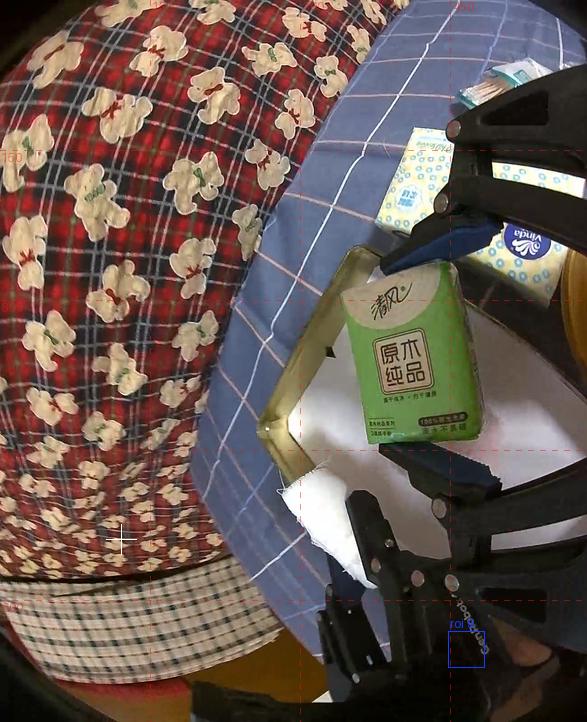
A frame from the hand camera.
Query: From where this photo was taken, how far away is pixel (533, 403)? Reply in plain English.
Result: 133 mm.
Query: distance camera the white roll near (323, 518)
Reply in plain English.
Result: Maybe 129 mm.
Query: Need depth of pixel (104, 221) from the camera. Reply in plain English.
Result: Roughly 191 mm from the viewpoint.
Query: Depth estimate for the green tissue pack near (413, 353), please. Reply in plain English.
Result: Roughly 95 mm.
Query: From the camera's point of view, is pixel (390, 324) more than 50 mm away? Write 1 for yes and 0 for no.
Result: 1
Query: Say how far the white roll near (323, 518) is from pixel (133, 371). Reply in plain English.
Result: They're about 299 mm apart.
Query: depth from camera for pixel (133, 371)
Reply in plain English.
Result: Around 303 mm.
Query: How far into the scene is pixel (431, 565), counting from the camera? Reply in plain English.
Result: 73 mm, roughly.
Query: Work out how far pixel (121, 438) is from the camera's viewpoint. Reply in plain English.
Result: The depth is 333 mm.
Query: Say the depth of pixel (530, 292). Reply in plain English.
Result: Maybe 108 mm.
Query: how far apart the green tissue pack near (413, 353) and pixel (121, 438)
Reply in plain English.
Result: Just about 418 mm.
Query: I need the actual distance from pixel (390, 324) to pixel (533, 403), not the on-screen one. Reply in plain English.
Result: I'd say 123 mm.
